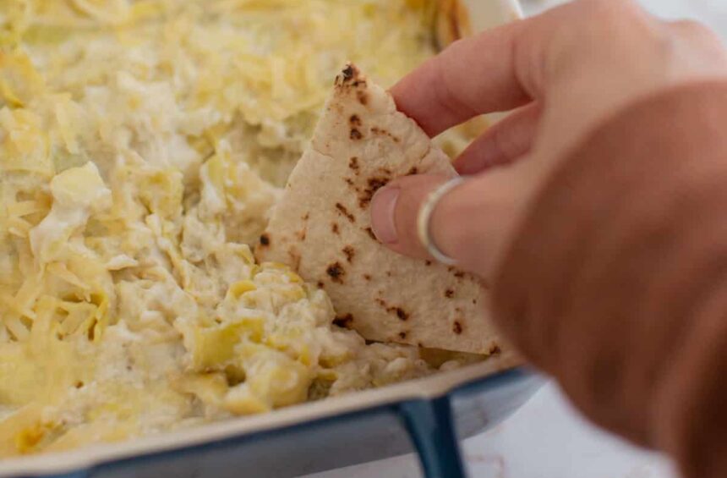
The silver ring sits 35 cm from the camera.
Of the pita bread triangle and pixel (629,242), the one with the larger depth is the pita bread triangle.
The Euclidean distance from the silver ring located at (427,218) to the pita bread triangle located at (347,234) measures 7 cm.
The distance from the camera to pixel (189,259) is 43 cm.
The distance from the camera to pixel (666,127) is 29 cm.
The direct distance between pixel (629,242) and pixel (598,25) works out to 8 cm.
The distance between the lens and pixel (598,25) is 34 cm.
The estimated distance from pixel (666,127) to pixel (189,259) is 19 cm.
